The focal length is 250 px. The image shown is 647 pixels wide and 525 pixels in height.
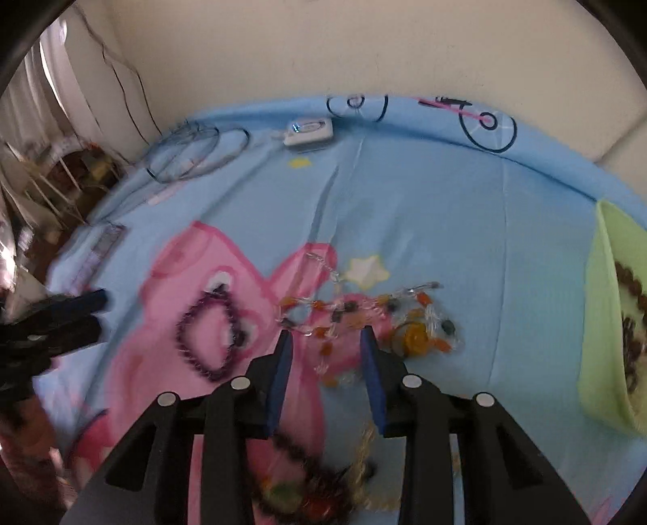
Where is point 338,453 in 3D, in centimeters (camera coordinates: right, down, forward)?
(0.7, 8.4, 9.6)

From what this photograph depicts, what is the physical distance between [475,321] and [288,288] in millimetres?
114

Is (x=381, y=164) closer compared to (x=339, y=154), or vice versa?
(x=381, y=164)

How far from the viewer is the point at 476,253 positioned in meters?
0.14

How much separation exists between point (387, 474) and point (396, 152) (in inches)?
10.36

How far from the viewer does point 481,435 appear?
4.9 cm

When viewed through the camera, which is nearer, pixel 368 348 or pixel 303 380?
pixel 368 348

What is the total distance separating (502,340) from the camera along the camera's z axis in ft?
0.36

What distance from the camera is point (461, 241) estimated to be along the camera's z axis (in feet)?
0.49

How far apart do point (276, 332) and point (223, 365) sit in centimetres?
3.8

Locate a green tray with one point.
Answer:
[599, 323]

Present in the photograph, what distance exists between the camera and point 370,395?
0.09 metres

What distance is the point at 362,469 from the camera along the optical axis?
89 mm

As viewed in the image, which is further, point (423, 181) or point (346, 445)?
point (423, 181)

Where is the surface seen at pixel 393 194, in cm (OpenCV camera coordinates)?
(5.6, -6.4, 18.8)

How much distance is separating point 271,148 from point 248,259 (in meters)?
0.18

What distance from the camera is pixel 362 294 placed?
143mm

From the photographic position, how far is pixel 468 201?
0.17 metres
